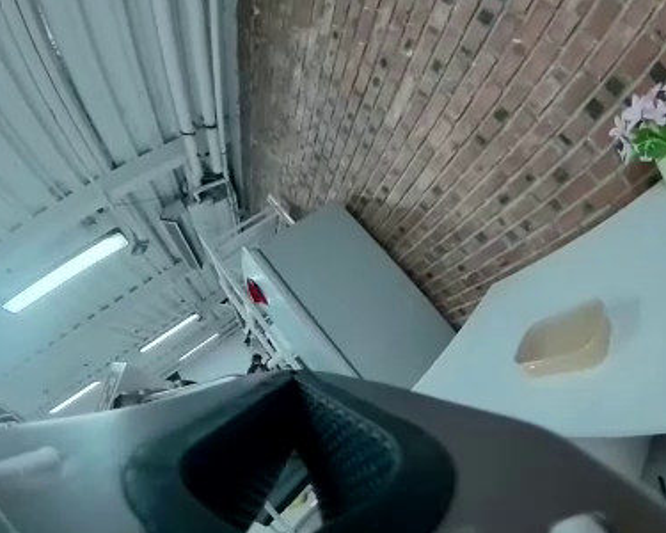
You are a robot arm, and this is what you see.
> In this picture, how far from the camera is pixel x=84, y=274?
2.07 m
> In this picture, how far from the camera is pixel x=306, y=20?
0.80 m
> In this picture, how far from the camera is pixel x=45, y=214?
1.27 m
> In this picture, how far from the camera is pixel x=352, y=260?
1.18 m
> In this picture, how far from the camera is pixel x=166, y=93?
1.39 m
